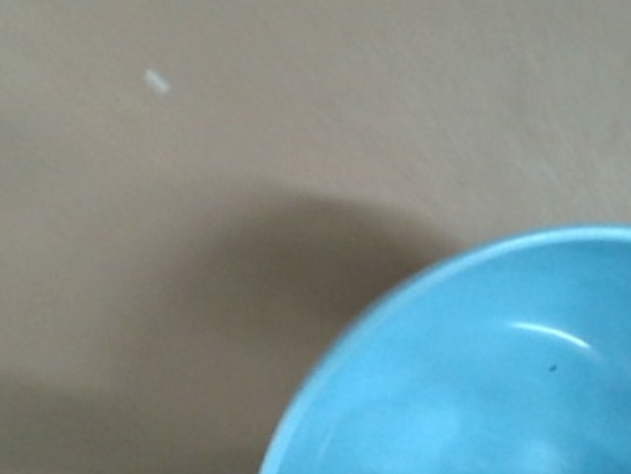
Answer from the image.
- Pixel (391, 236) vs pixel (342, 374), which is nearer the lens?
- pixel (342, 374)
- pixel (346, 311) further than 7 inches from cam
Write 1 for yes and 0 for no.
- 1
- depth from camera for pixel (533, 206)
- 9.2 inches
- What is the depth value of pixel (314, 180)?
- 8.7 inches
- Let me know the depth of pixel (255, 313).
- 8.8 inches
- distance from pixel (314, 180) to pixel (346, 311)?
- 1.6 inches
